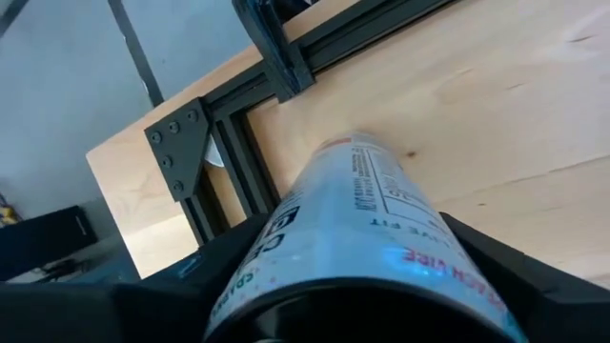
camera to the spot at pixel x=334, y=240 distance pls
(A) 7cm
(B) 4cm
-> (A)
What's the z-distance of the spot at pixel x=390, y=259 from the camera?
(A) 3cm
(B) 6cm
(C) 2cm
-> (B)
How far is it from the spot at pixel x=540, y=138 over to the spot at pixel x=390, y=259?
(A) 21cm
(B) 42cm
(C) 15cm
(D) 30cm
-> (C)
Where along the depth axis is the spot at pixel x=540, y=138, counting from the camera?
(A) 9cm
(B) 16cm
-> (B)
